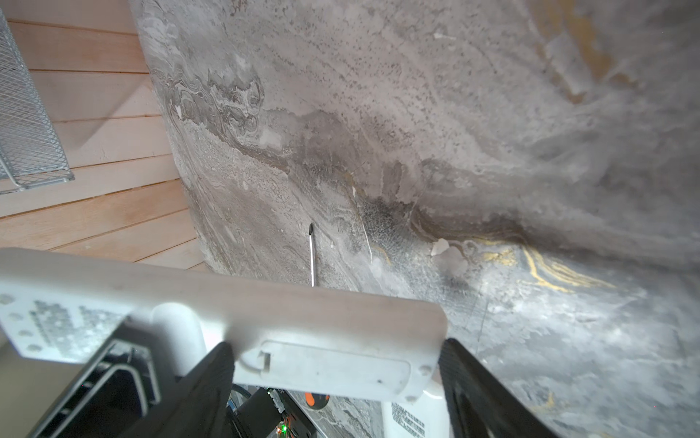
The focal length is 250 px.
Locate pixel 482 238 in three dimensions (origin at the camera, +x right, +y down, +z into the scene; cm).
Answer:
(7.1, 1.1, 11.6)

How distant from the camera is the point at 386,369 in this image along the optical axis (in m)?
0.097

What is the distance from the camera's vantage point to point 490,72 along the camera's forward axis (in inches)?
3.76

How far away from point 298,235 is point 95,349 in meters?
0.149

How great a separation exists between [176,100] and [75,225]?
29.5 centimetres

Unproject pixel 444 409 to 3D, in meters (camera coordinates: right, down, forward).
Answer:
(0.067, 0.110, 0.147)

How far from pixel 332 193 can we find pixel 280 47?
0.336 ft

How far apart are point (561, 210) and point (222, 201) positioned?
0.346 m

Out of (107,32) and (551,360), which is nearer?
(551,360)

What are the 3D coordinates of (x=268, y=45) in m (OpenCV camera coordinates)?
(-0.048, -0.116, 0.179)

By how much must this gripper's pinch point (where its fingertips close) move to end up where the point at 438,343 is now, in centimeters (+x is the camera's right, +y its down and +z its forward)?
(4.2, -0.3, 0.1)

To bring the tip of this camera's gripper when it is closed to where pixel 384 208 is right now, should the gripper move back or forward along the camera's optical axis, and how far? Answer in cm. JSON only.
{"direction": "forward", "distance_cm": 5.7}

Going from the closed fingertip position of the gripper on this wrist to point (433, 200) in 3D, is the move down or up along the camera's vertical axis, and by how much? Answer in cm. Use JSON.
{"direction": "up", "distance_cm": 5.8}

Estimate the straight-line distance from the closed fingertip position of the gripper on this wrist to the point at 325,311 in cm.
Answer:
1.5

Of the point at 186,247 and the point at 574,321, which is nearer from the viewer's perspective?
the point at 574,321

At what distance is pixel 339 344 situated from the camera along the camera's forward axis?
0.307 ft

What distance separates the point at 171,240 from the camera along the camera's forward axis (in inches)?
21.29

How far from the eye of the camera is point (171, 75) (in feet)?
1.068

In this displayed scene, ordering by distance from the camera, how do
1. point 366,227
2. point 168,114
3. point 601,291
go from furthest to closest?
point 168,114, point 366,227, point 601,291

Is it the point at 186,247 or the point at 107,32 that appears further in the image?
the point at 186,247

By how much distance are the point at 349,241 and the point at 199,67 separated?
24.3cm

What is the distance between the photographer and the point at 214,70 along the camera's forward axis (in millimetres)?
244

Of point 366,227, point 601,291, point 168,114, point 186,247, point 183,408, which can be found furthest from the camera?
point 186,247

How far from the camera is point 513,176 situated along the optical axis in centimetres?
10.1

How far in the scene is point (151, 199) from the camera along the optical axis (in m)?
0.496

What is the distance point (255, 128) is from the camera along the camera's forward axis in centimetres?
22.6

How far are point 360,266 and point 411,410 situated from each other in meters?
0.095
